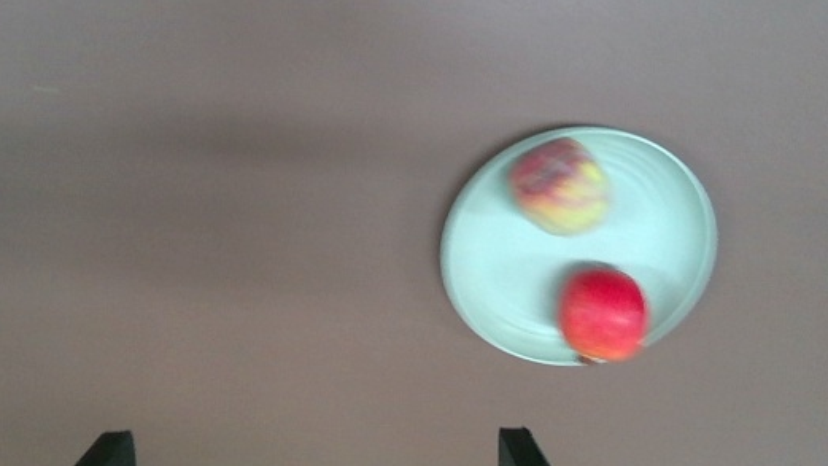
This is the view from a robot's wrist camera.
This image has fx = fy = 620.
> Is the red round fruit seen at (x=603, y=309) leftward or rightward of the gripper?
Easy: right.
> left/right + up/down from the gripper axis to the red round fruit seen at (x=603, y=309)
In gripper coordinates, pointing the fingers straight at the red round fruit seen at (x=603, y=309) calls for a shift of 21.2 cm to the right and 5.5 cm down.
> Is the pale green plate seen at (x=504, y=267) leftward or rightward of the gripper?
Easy: right.
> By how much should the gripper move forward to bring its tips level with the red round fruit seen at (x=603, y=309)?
I'd say 32.8 cm.
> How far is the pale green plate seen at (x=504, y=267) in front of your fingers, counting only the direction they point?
The pale green plate seen at (x=504, y=267) is 39.3 cm ahead.
